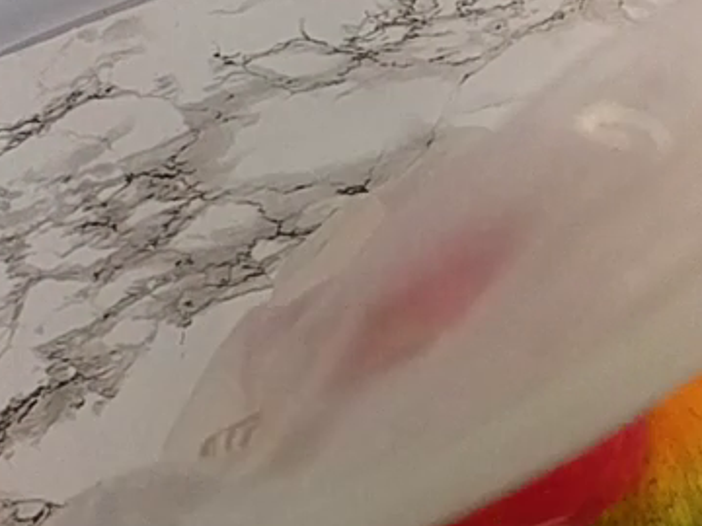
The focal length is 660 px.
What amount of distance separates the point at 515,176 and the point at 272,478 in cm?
18.6

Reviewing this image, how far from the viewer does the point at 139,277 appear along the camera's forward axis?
0.976 feet

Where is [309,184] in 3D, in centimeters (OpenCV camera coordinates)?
(-2.1, -3.8, 32.1)

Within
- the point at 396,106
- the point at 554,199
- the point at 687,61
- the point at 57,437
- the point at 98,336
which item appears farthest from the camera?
the point at 687,61

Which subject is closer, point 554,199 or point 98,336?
point 98,336

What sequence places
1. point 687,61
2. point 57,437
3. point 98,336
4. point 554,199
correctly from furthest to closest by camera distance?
point 687,61 → point 554,199 → point 98,336 → point 57,437

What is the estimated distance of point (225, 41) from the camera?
36.8 cm

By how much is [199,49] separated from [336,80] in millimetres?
86

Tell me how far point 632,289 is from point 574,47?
0.546 feet

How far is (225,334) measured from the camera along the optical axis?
285 mm

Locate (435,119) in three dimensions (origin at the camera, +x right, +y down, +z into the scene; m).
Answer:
(0.044, -0.076, 0.340)

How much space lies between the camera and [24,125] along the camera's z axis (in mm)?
343

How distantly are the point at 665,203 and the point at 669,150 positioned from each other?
3.9 centimetres

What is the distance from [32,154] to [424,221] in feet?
0.71

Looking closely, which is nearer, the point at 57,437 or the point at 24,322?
the point at 57,437

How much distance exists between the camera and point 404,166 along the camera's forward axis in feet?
1.07

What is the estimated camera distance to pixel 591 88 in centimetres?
35.3

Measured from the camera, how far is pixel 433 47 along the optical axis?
0.37 meters

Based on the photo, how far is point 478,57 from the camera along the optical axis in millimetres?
362

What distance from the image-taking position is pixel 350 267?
11.76 inches

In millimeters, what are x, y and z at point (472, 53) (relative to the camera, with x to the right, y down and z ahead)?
(69, -122, 363)

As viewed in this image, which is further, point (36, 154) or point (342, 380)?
point (36, 154)

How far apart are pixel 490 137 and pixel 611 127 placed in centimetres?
7.1
